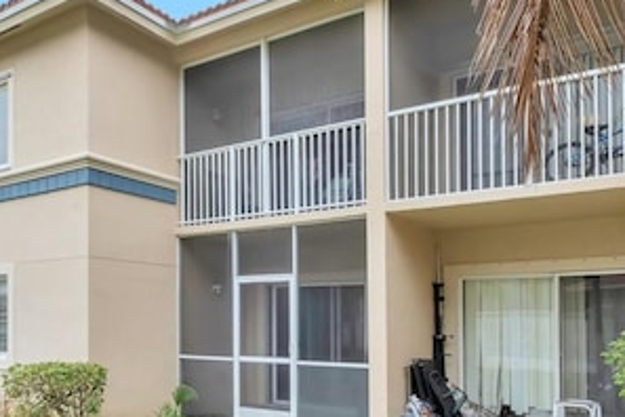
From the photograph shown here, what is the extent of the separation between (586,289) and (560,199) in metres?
2.50

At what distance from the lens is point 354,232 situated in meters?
9.61

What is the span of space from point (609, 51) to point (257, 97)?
8.43 metres

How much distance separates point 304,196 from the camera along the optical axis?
998cm

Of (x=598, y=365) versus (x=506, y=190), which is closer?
(x=506, y=190)

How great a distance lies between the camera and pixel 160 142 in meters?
10.9

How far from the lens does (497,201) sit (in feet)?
28.2

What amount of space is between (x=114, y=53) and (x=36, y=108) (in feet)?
5.19

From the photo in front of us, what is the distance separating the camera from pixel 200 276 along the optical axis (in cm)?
1082

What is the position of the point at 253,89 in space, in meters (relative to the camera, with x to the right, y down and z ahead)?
(-1.08, -2.00, 11.15)

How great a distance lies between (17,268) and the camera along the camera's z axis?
32.3 ft

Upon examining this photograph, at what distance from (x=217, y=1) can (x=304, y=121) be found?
237 cm

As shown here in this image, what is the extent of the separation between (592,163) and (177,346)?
6800 millimetres

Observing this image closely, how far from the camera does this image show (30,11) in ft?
32.0

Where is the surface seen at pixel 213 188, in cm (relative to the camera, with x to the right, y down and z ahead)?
(-175, -32, 1083)

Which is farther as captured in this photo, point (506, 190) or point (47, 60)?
point (47, 60)

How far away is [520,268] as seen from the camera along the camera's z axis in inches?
414

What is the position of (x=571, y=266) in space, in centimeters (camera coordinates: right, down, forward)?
(388, 95, 1015)

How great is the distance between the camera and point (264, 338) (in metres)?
10.2

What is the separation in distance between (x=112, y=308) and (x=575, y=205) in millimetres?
6799
